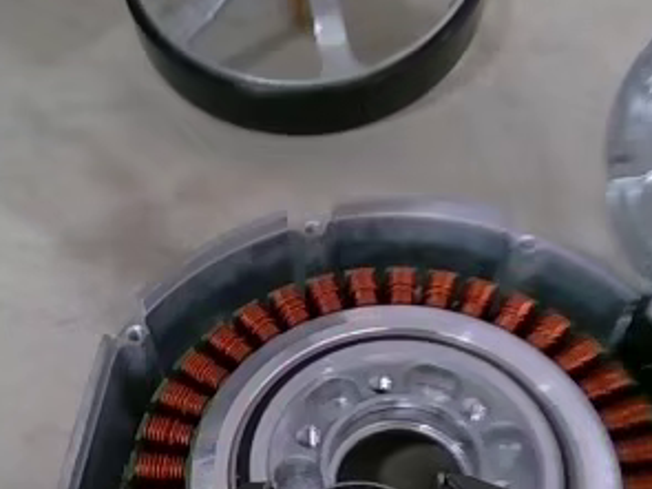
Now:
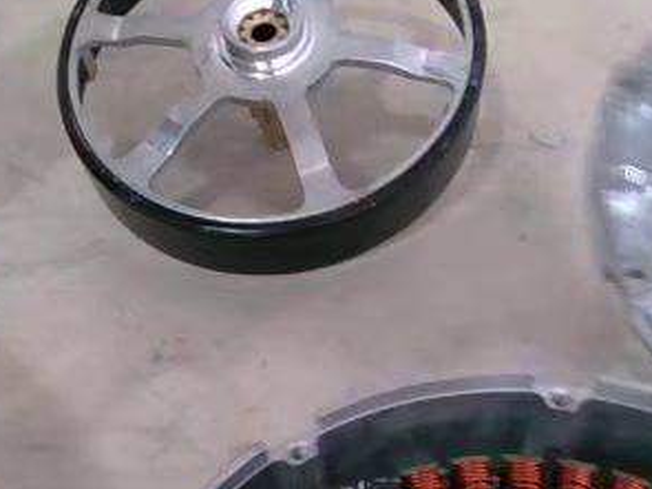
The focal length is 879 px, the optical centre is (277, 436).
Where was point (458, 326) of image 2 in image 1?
[440, 191]
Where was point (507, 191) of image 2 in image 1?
[501, 83]
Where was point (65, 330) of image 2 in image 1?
[104, 164]
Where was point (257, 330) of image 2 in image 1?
[269, 179]
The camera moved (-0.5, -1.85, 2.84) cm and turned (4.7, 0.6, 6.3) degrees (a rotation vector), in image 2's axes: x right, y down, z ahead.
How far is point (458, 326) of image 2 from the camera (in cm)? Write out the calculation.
Same point in image 1: (440, 191)
Lens distortion: small
Without the rotation = (440, 191) rotated by (-4.7, -0.6, -6.3) degrees = (404, 252)
Parallax in y = 252 − 326 = -74 px
Pixels from centre = 252 − 436 = -184 px
Depth = (focal length × move down − pixels from centre × move ahead) ÷ parallax = (879 × (-1.85) − (-184) × 2.84) ÷ (-74) = (-1626.15 − (-522.56)) ÷ (-74) = -1103.59 ÷ (-74) = 14.9 cm
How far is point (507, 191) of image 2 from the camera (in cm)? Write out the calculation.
Same point in image 1: (501, 83)
Lens distortion: small
Without the rotation = (501, 83) rotated by (-4.7, -0.6, -6.3) degrees = (450, 144)
Parallax in x = 450 − 507 = -57 px
Pixels from centre = 450 − 277 = 173 px
Depth = (focal length × move right − pixels from centre × move ahead) ÷ parallax = (879 × (-0.5) − 173 × 2.84) ÷ (-57) = (-439.5 − 491.32) ÷ (-57) = -930.82 ÷ (-57) = 16.3 cm
